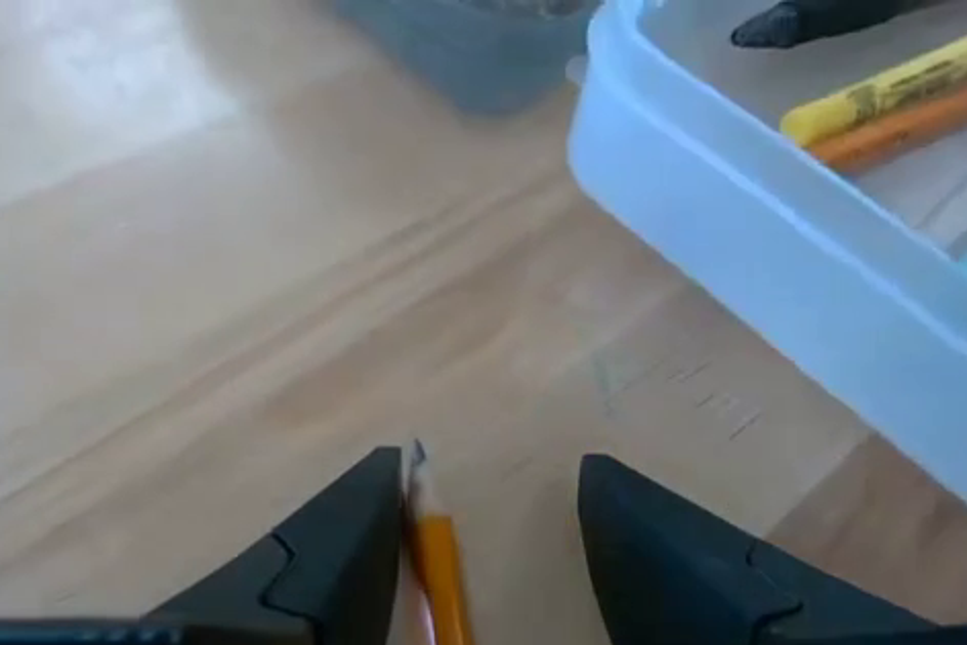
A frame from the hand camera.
The orange pencil at (435, 594) is located 20 mm from the end effector's fingertips.
On the wrist cam picture, the yellow pen at (927, 76) is away from where the fingers aim, vertically, by 69 mm up.
The yellow pen at (927, 76) lies ahead of the gripper tips, along the gripper axis, by 74 mm.
The off-center distance of the yellow pen at (927, 76) from the gripper centerline is 105 mm to the right.
